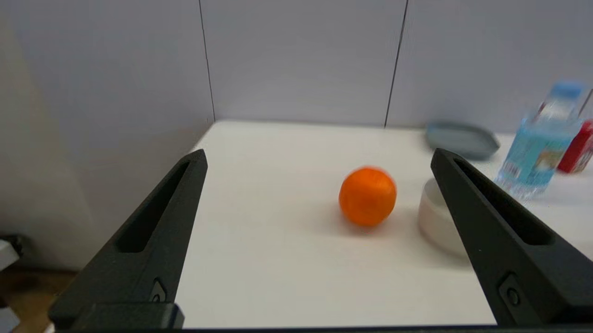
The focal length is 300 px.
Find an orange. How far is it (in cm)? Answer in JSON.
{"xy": [368, 196], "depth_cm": 37.0}
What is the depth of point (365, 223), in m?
0.390
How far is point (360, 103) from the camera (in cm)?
67.2
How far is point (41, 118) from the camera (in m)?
0.814
